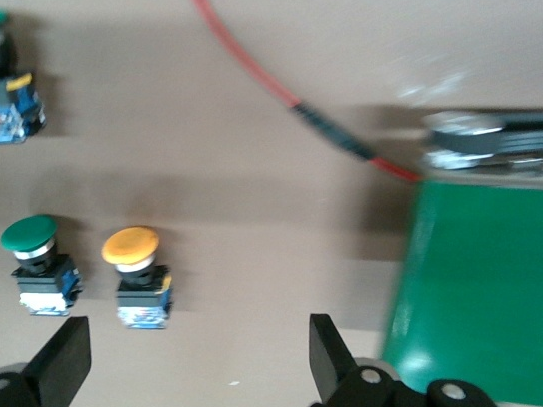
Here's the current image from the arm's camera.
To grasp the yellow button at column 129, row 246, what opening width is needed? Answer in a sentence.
It measures about 38 mm.

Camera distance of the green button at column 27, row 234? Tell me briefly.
Depth: 282 mm.

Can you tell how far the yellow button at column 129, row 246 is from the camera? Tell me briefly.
278 mm, roughly.

